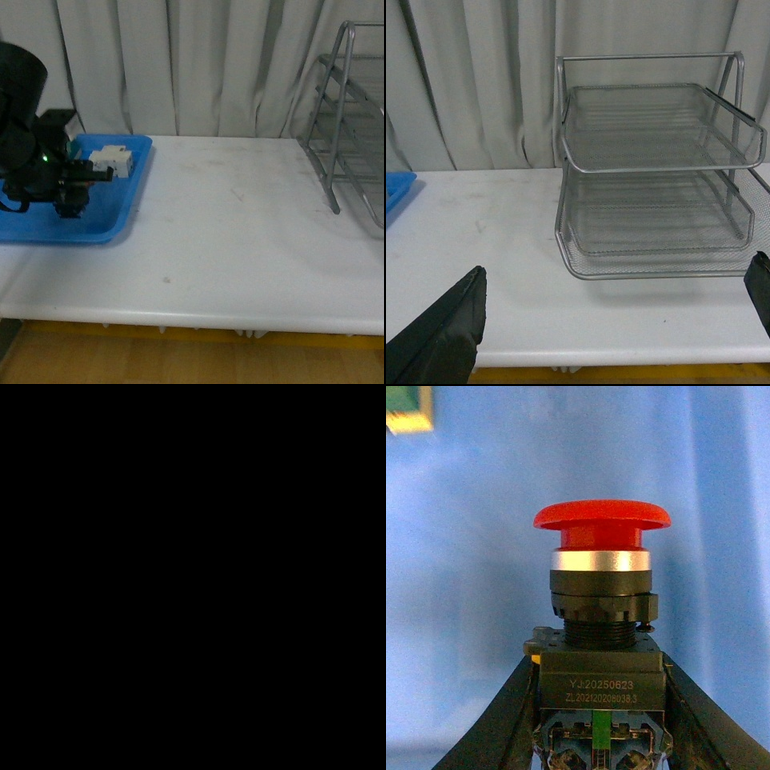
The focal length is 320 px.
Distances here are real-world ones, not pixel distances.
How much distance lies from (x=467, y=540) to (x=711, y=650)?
12.5 cm

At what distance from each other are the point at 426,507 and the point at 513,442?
0.176 feet

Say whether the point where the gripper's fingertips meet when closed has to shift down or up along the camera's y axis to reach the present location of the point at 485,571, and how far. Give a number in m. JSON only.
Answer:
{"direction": "up", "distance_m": 0.026}

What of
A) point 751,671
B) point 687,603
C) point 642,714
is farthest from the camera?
point 687,603

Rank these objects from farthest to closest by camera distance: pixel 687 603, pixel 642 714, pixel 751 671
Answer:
pixel 687 603 → pixel 751 671 → pixel 642 714

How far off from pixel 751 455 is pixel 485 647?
142 mm

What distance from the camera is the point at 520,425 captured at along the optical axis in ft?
0.527

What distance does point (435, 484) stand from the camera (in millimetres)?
154

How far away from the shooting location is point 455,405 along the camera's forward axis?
6.27 inches

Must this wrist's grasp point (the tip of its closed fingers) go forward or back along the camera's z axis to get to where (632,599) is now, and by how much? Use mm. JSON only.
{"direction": "back", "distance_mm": 20}

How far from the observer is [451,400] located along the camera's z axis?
159mm

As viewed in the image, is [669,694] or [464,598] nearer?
[669,694]

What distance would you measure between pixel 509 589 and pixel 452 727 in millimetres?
68

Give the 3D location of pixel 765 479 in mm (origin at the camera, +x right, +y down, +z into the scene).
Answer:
(76, -40, 133)

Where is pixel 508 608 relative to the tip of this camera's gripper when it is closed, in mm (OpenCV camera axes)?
(-37, -8, 47)

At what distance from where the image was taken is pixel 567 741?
0.261 ft

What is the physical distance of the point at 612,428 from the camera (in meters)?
0.164

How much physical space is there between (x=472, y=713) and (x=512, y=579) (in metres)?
0.064

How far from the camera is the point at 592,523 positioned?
0.080 metres

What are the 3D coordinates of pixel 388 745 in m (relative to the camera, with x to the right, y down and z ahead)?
(-0.085, 0.075, 0.137)

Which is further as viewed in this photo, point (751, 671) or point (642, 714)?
point (751, 671)

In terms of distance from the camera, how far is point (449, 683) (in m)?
0.143

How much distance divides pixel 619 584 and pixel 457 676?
0.330 ft

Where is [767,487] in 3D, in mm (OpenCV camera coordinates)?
(77, -37, 133)

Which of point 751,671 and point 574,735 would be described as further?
point 751,671

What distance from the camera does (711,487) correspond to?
152 millimetres

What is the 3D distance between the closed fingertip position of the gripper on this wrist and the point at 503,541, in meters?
0.076
